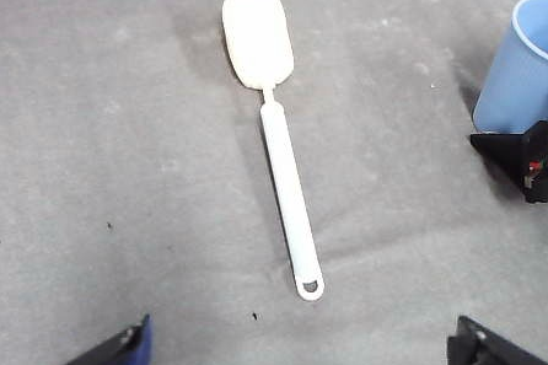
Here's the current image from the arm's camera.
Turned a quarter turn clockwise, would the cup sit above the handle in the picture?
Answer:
No
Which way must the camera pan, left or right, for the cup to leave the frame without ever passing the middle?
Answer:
Left
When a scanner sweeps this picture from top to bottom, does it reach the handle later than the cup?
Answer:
Yes
